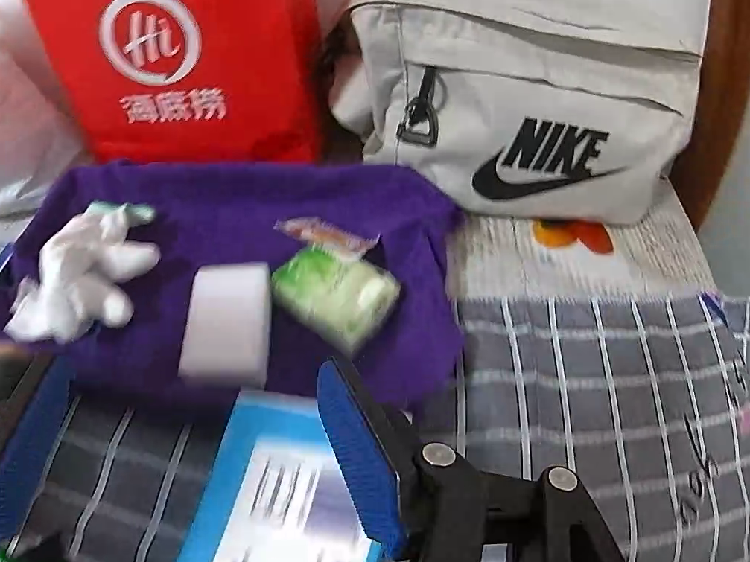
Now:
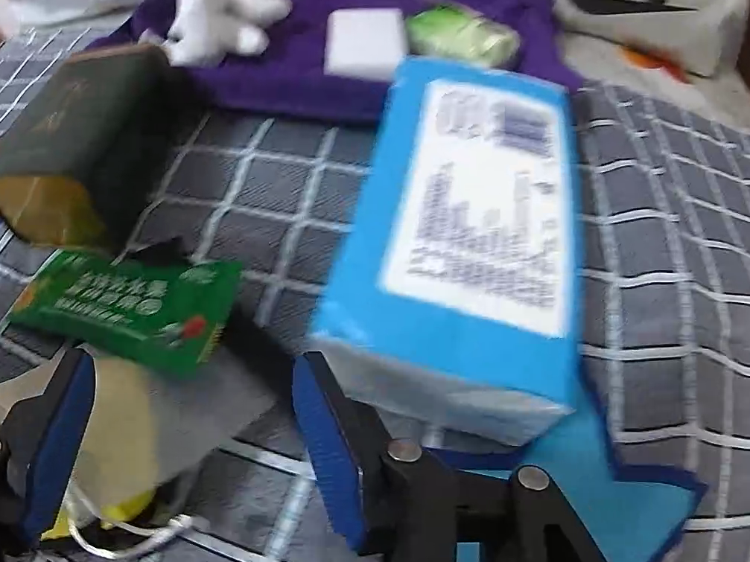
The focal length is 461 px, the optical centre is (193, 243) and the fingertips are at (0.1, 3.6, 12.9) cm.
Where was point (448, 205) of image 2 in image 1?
out of view
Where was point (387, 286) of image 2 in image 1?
out of view
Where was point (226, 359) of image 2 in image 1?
out of view
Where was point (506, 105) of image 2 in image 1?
[321, 474]
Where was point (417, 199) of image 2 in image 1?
out of view
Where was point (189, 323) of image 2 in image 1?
out of view
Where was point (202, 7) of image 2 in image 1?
[63, 284]
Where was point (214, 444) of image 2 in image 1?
out of view
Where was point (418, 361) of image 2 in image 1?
out of view
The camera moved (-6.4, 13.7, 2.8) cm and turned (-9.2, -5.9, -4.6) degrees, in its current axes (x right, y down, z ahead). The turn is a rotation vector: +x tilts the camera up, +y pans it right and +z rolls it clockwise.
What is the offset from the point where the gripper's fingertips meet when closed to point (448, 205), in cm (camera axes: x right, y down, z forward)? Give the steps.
In image 1: out of view, so can't triangulate
Depth by eye ≈ 14.2 cm
Right of the camera ≈ 8.9 cm
Down from the camera ≈ -1.3 cm
From the fingertips = (right, down, depth) - fingertips = (8.9, -1.3, 14.2) - (0.1, 3.6, 12.9) = (8.8, -4.9, 1.3) cm
Between the fingers? no
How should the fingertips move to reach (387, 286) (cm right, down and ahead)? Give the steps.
In image 1: out of view, so can't triangulate
Depth by eye ≈ 13.3 cm
Right of the camera ≈ 6.0 cm
Down from the camera ≈ 1.3 cm
From the fingertips = (right, down, depth) - fingertips = (6.0, 1.3, 13.3) - (0.1, 3.6, 12.9) = (5.9, -2.3, 0.4) cm
Between the fingers? no
